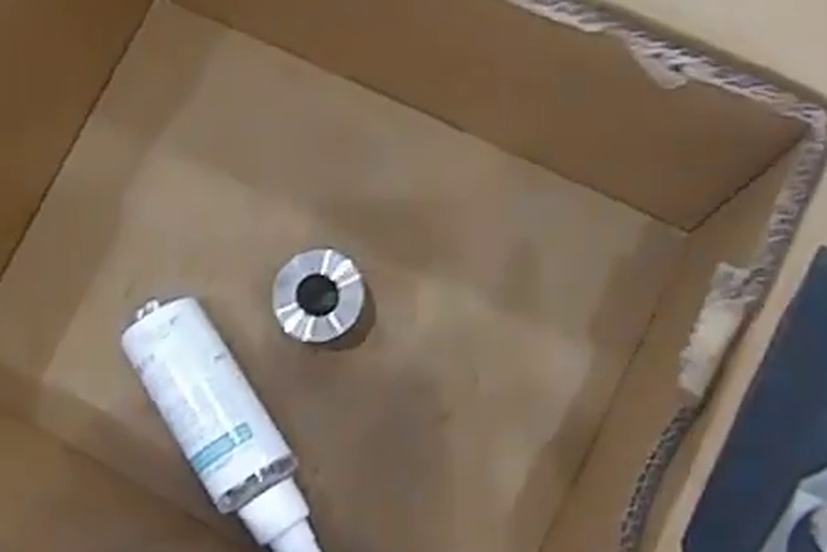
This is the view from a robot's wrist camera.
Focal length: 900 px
From the camera's view, is the claim 'the short metal cylinder at (323, 301) is not right of the white tube' mistaken? Return JSON.
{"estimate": "yes"}
If the camera image were flipped horizontally, on which side of the short metal cylinder at (323, 301) would the white tube appear, left or right? Return JSON.
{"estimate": "right"}
